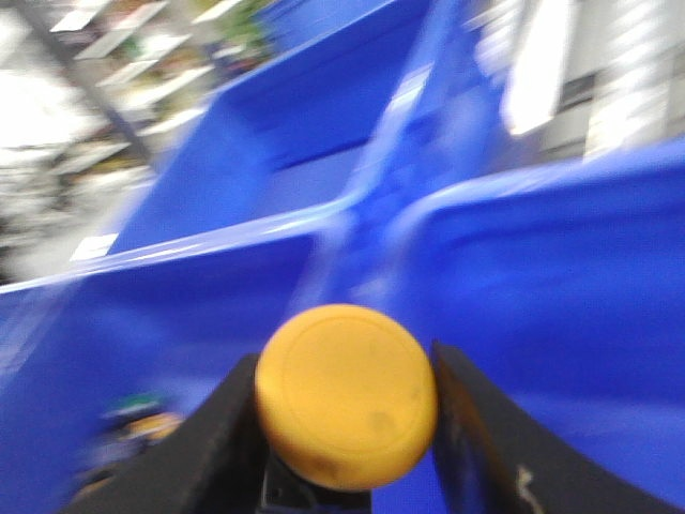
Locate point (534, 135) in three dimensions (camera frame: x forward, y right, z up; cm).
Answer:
(54.4, 19.4, 11.4)

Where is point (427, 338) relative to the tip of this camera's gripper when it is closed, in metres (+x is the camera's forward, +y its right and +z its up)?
(0.207, 0.049, -0.026)

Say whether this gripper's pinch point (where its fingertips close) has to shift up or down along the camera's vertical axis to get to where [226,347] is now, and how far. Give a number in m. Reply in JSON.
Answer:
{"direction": "down", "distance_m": 0.079}

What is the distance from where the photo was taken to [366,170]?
0.387 m

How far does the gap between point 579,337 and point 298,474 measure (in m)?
0.320

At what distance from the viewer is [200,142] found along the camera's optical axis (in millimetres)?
766

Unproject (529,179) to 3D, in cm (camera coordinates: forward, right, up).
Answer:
(27.2, 9.5, 3.4)

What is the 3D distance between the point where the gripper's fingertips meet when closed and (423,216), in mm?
206

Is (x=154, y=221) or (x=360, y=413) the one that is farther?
(x=154, y=221)

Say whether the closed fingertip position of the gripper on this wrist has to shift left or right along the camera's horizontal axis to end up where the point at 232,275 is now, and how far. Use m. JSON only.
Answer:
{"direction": "left", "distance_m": 0.099}

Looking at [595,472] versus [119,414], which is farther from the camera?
[119,414]

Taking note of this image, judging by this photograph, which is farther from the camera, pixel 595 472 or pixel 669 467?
pixel 669 467

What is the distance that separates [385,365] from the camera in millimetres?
102

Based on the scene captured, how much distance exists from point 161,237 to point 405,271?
0.483 metres

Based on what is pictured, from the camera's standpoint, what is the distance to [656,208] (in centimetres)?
25.6

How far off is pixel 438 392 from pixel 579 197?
19.8 cm

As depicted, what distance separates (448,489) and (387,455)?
0.019m

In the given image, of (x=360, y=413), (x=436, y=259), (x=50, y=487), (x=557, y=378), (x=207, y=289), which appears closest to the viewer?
(x=360, y=413)

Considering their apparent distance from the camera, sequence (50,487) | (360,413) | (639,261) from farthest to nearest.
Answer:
(50,487)
(639,261)
(360,413)

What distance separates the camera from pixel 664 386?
323mm

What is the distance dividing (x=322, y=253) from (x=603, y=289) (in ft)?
0.573

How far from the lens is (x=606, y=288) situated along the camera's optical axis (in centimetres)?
31.4

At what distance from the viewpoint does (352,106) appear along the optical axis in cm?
68.5

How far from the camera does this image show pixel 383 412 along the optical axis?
0.313 feet

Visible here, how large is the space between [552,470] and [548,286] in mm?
279

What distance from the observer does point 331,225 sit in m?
0.355

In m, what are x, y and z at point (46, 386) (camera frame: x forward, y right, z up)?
(0.581, -0.330, -0.154)
